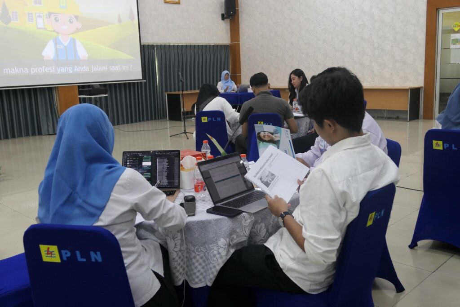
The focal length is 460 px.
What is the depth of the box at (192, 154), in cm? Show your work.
Endpoints: (180, 154), (201, 153)
Real span ≈ 15.1 cm
Span in the image = √((201 - 180)² + (154 - 153)²) = 21 px
Distance = focal length · real span / span in the image = 460 · 15.1 / 21 = 330.8 cm
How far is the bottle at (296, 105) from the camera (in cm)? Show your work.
Endpoints: (295, 98), (295, 112)
Real span ≈ 18.0 cm
Span in the image = 112 - 98 = 14 px
Distance = focal length · real span / span in the image = 460 · 18.0 / 14 = 591.4 cm
